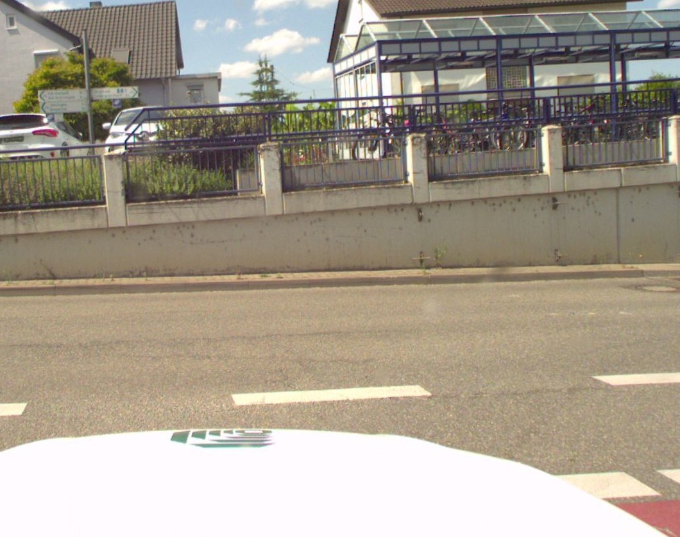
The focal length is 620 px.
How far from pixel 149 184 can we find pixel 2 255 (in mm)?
2602

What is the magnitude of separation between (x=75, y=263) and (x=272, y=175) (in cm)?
353

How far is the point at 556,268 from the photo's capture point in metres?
11.8

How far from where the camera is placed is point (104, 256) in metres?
9.58

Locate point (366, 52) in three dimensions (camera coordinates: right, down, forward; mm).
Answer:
(505, -4734, 13804)

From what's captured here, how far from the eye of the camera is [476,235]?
38.3 feet

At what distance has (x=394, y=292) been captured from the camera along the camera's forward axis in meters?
9.71

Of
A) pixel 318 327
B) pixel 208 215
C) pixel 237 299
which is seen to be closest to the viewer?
pixel 318 327

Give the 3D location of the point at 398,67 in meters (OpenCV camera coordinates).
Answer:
(1.34, -4.93, 15.55)

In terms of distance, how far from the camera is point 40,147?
11.3m

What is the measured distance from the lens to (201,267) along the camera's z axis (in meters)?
10.1

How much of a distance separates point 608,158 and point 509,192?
224cm

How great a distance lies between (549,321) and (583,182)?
4904 millimetres

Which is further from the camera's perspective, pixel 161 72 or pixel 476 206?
pixel 161 72

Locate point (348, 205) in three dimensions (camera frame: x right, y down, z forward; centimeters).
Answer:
(5, -106, 1069)

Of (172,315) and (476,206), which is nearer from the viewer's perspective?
(172,315)

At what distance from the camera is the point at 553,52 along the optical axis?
17.8m

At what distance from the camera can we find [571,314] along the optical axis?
8.57 m

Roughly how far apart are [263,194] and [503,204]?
4364 mm

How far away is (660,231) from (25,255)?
11.3 meters

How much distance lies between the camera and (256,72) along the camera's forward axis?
2017 inches

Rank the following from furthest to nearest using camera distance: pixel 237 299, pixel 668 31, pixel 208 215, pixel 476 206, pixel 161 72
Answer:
pixel 161 72 → pixel 668 31 → pixel 476 206 → pixel 208 215 → pixel 237 299

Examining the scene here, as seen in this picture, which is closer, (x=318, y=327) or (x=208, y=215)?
(x=318, y=327)
